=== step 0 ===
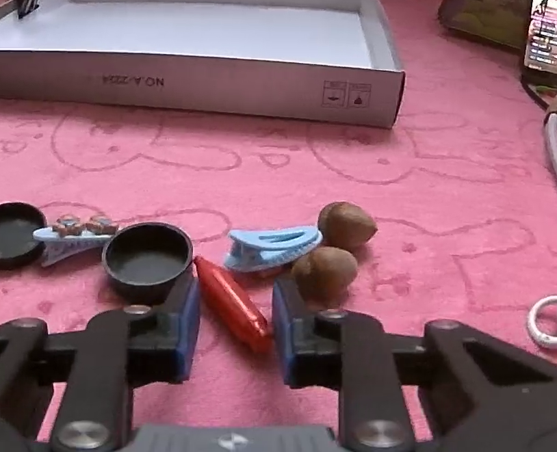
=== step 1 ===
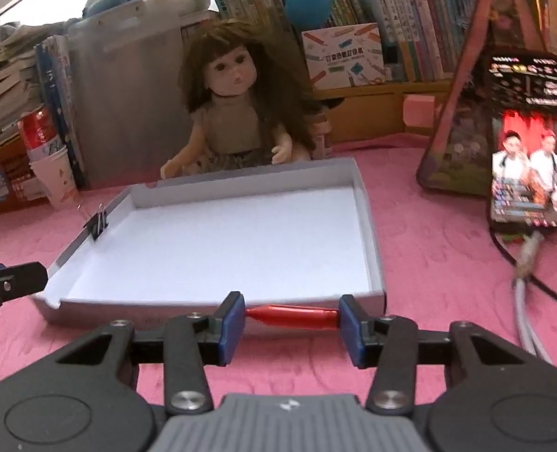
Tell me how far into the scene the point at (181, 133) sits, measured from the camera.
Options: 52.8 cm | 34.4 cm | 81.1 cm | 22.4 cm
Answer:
52.8 cm
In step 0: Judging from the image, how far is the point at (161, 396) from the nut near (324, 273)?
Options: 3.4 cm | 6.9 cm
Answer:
6.9 cm
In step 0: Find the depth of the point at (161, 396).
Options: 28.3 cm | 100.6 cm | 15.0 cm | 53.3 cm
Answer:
15.0 cm
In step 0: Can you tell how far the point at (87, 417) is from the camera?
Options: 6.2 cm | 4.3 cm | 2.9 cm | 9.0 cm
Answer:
6.2 cm
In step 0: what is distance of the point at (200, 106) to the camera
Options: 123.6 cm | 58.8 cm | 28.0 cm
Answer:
28.0 cm
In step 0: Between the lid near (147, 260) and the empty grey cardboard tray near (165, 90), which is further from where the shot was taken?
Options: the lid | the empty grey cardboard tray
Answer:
the empty grey cardboard tray
